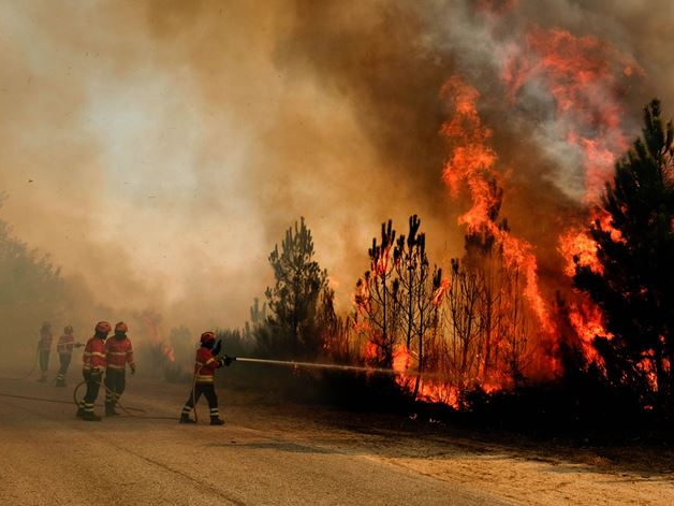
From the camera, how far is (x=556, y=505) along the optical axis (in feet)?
22.6

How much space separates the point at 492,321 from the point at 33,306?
42707 mm

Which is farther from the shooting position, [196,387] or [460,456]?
[196,387]

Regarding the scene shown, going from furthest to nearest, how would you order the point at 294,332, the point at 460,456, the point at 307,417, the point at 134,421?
the point at 294,332 > the point at 307,417 > the point at 134,421 > the point at 460,456

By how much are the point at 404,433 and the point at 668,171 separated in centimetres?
930

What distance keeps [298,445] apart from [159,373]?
21910mm

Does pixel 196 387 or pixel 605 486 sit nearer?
pixel 605 486

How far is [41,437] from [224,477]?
4411 millimetres

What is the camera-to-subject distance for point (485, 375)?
17.5m

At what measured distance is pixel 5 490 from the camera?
6.44 m

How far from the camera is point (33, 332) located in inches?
1860

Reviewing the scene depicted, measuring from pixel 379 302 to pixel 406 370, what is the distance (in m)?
2.64

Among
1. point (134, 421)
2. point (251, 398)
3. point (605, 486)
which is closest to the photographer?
point (605, 486)

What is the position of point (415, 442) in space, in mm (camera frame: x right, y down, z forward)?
(1591, 3810, 11583)

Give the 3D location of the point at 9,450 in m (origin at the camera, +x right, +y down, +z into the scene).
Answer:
(-4.90, 2.95, 8.57)

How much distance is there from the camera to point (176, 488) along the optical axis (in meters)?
6.68

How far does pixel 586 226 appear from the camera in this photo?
17747 millimetres

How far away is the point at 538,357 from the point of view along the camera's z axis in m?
17.4

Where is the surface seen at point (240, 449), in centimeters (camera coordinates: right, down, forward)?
(-157, 321, 938)

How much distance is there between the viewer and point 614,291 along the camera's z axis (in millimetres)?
13391

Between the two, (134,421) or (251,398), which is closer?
(134,421)

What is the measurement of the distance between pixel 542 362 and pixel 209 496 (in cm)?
1313

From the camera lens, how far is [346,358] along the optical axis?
66.6 feet
